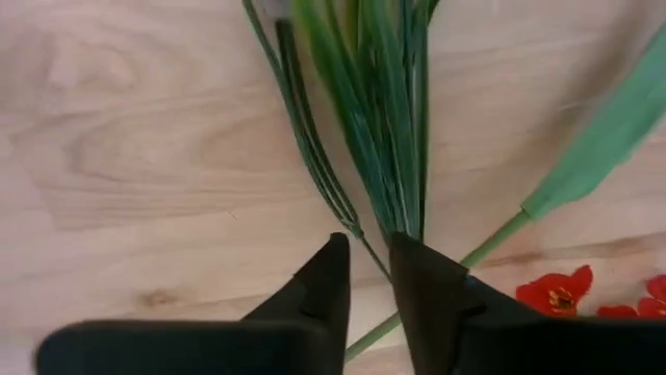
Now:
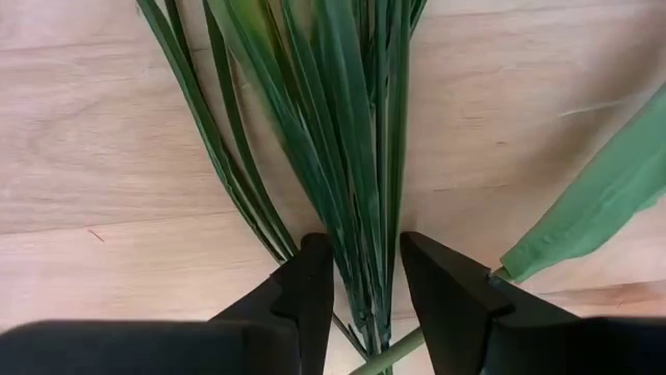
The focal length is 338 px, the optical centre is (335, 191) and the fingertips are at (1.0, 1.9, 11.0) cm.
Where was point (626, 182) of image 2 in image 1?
[604, 147]
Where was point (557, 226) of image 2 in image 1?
[559, 178]
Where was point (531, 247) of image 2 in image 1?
[542, 193]
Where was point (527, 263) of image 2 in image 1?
[541, 204]
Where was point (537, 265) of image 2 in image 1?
[549, 205]
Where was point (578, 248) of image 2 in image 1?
[576, 193]
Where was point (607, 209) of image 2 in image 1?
[593, 165]
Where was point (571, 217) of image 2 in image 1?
[569, 171]
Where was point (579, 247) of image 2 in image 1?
[576, 192]
